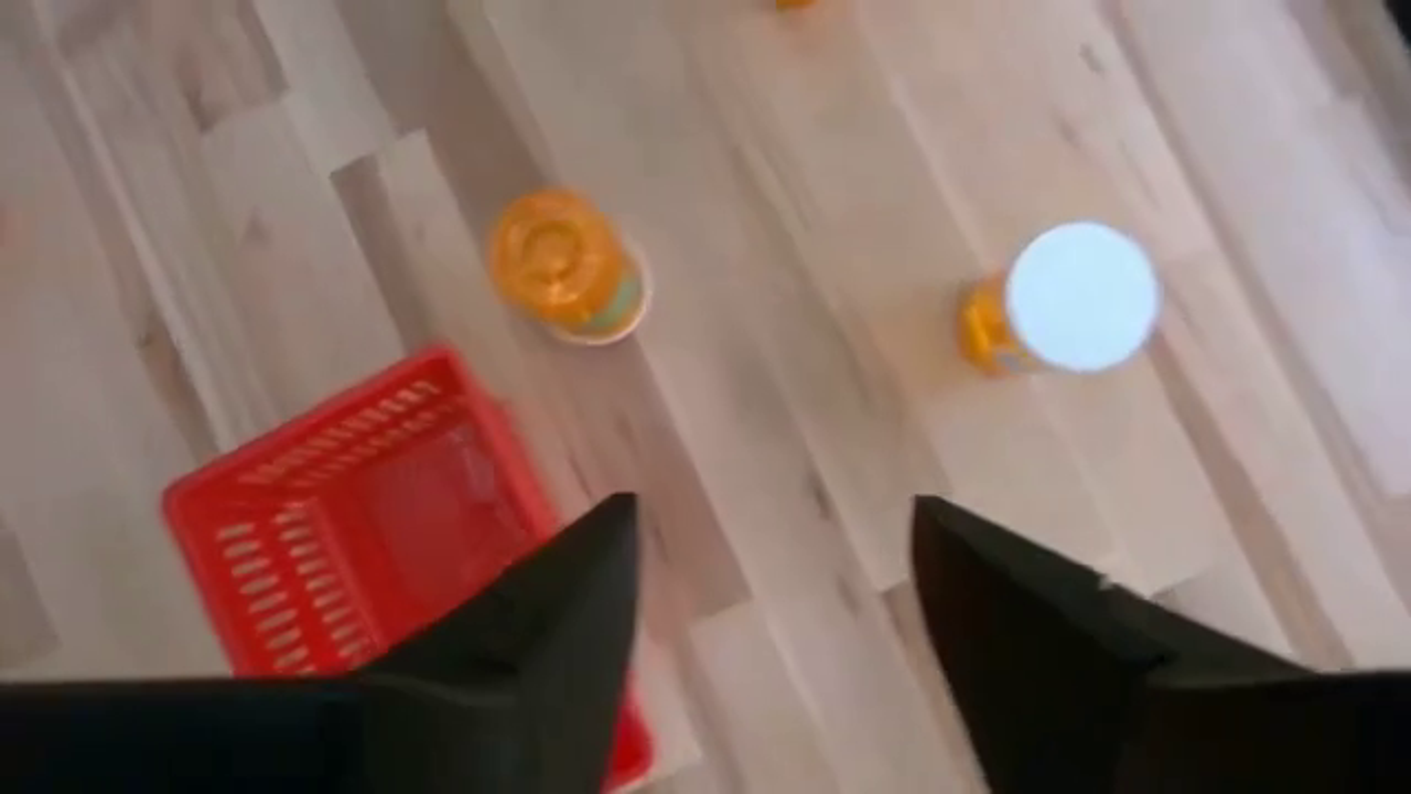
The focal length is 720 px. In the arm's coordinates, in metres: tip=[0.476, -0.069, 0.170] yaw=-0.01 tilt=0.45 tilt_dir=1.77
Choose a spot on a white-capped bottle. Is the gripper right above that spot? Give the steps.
White-capped bottle: at (1076, 298)
Where the gripper would land: (787, 482)
Error right in the image: about 0.086 m
Error up in the image: about 0.057 m
Image right, in the arm's axes = (cos(yaw), sin(yaw)) = (cos(-0.01), sin(-0.01)) = (1.000, -0.010)
Image up, in the arm's axes = (-sin(yaw), cos(yaw)) = (0.010, 1.000)
Move = error right * image right + error up * image up = 0.086 * (1.000, -0.010) + 0.057 * (0.010, 1.000) = (0.087, 0.056) m
Goal = tip + move = (0.476, -0.069) + (0.087, 0.056) = (0.563, -0.013) m
Length of the move = sqrt(0.087^2 + 0.056^2) = 0.103 m
Lined up (within 0.02 m)? 0.103 >= 0.02, so no
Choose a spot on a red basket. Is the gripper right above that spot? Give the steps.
Red basket: at (362, 523)
Where the gripper would land: (787, 482)
Error right in the image: about -0.171 m
Error up in the image: about -0.017 m
Image right, in the arm's axes = (cos(yaw), sin(yaw)) = (cos(-0.01), sin(-0.01)) = (1.000, -0.010)
Image up, in the arm's axes = (-sin(yaw), cos(yaw)) = (0.010, 1.000)
Move = error right * image right + error up * image up = -0.171 * (1.000, -0.010) + (-0.017) * (0.010, 1.000) = (-0.171, -0.015) m
Goal = tip + move = (0.476, -0.069) + (-0.171, -0.015) = (0.305, -0.084) m
Length of the move = sqrt((-0.171)^2 + (-0.015)^2) = 0.172 m
Lined up (within 0.02 m)? 0.172 >= 0.02, so no
